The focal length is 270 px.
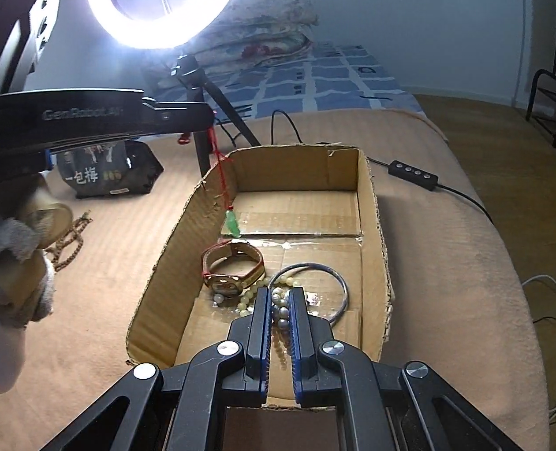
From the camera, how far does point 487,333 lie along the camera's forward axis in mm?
173

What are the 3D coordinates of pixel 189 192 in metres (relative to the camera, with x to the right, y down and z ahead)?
(-0.133, -0.050, 0.390)

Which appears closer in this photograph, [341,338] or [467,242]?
[341,338]

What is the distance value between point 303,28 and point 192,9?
2.656 ft

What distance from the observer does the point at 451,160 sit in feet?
1.158

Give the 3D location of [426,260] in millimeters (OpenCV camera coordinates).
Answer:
(146, 35, 239)

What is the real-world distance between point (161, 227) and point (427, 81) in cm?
167.9

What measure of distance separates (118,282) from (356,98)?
61.2 cm

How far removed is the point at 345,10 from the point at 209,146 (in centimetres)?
134.0

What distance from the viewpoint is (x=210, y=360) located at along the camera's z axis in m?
0.072

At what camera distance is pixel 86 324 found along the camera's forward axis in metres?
0.244

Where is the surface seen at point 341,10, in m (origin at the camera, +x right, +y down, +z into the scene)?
(0.337, -1.148, 1.085)

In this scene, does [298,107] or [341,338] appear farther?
[298,107]

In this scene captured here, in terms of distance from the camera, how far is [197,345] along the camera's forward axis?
211mm

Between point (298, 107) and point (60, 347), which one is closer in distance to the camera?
point (60, 347)

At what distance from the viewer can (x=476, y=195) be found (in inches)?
11.67

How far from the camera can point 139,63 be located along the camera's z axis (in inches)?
36.60

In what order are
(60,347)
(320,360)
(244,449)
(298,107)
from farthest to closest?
(298,107) → (60,347) → (244,449) → (320,360)

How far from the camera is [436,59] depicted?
46.39 inches

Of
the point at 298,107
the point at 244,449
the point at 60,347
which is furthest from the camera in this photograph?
the point at 298,107

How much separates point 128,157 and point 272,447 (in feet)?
1.362

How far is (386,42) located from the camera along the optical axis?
117.9 cm

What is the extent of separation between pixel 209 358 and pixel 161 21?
1.226 feet
